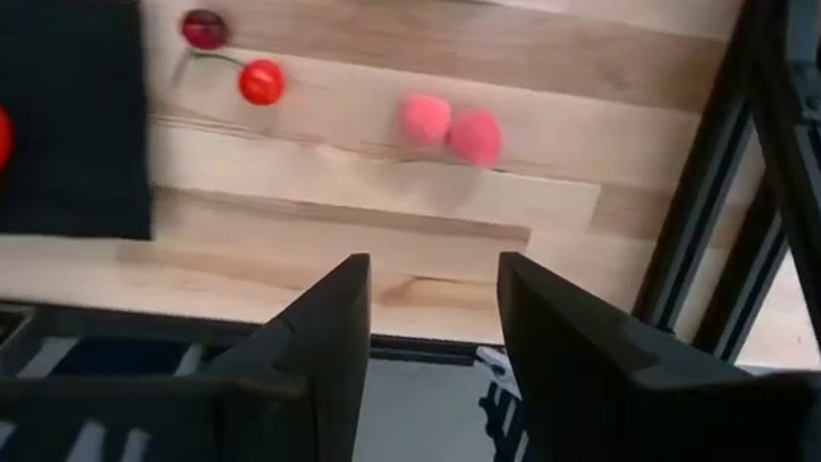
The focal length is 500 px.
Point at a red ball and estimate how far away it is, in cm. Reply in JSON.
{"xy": [259, 80], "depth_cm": 26.8}
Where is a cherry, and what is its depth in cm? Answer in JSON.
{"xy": [206, 32], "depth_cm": 25.7}
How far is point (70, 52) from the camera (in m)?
0.261
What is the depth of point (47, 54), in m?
0.263
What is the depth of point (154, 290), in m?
0.327
